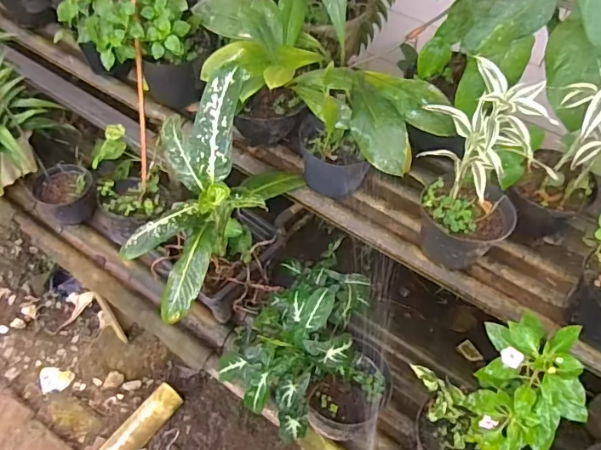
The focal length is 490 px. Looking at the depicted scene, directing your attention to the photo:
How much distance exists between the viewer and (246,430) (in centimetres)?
154.7

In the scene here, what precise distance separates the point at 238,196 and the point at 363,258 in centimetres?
107.0

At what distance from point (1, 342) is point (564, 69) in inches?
70.78

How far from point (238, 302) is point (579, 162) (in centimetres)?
76.7

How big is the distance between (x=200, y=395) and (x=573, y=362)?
1.178m

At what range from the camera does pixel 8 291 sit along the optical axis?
1.755 meters

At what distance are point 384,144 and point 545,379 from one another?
48.7 centimetres

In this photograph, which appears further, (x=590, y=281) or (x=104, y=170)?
(x=104, y=170)

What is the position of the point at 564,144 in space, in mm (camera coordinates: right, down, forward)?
(505, -155, 918)

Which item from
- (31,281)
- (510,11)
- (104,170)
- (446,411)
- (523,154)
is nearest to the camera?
(510,11)

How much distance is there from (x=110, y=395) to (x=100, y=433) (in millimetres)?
117

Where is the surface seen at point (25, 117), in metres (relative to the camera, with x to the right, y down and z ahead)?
(-0.714, -0.280, 1.274)

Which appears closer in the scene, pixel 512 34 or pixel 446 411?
pixel 512 34

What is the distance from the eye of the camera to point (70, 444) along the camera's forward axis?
56.58 inches

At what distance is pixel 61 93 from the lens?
161.6cm

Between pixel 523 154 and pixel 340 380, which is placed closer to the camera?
pixel 523 154

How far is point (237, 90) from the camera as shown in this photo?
0.905 meters

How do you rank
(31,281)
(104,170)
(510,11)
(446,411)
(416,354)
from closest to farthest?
(510,11) < (446,411) < (416,354) < (104,170) < (31,281)

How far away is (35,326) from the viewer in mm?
1696

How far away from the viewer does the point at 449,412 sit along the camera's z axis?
0.921 meters

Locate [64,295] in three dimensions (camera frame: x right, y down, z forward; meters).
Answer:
(-0.845, 0.252, 1.762)

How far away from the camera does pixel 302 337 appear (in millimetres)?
892

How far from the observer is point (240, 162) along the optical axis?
1174 mm
